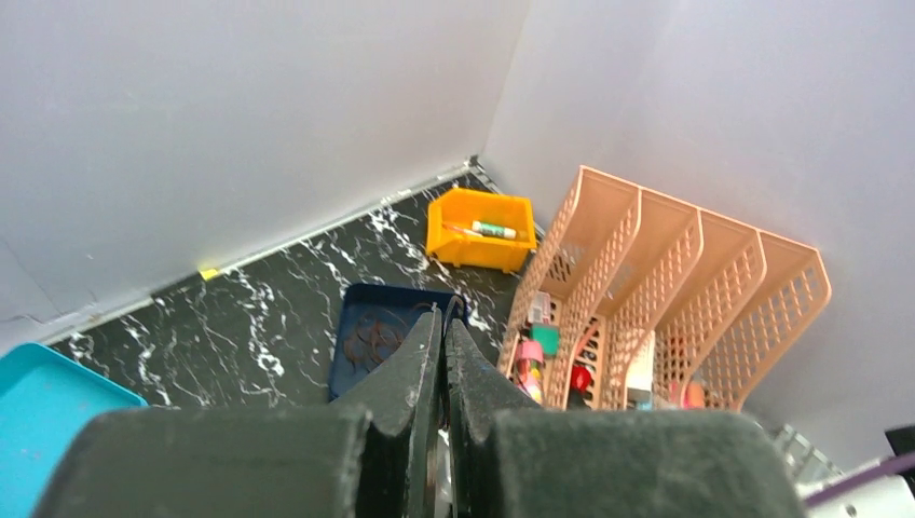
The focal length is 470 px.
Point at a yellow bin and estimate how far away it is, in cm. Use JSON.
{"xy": [465, 205], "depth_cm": 85.8}
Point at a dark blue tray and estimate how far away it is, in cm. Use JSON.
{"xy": [376, 302], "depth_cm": 73.2}
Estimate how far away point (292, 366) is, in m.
0.652
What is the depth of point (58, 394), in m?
0.568
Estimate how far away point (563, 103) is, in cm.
81.8
